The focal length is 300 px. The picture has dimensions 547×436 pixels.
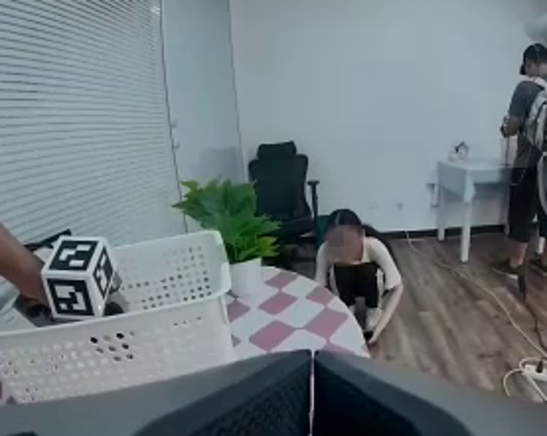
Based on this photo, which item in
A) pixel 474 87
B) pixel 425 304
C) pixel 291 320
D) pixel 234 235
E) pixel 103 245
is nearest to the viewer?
pixel 103 245

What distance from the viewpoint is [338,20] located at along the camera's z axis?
2.277 metres

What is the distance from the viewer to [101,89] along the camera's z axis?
971 millimetres

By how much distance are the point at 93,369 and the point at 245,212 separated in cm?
47.6

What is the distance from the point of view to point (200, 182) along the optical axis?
1.770 m

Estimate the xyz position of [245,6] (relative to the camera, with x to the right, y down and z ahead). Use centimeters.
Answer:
(-29.6, -189.1, 236.4)

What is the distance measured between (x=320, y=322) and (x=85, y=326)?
43.7cm

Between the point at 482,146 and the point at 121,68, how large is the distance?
2.836m

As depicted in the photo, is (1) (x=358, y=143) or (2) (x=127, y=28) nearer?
(2) (x=127, y=28)

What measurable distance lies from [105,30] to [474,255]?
9.244 feet

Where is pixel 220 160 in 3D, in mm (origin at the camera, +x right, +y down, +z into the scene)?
(-380, -402, 2096)

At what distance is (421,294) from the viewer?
5.954ft

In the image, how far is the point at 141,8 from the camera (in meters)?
1.135

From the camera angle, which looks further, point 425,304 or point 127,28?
point 425,304

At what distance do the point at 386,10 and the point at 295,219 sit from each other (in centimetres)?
202.7

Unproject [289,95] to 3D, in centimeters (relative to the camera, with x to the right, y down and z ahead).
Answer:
(12.3, -108.2, 252.2)

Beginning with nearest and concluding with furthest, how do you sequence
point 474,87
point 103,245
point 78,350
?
point 78,350
point 103,245
point 474,87

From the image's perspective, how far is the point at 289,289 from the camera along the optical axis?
2.448ft

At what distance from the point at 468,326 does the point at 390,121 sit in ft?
5.945

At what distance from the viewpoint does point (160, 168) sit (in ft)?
4.465

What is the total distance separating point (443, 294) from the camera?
69.30 inches

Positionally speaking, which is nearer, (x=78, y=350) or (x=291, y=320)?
(x=78, y=350)

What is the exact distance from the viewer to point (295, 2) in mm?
2296
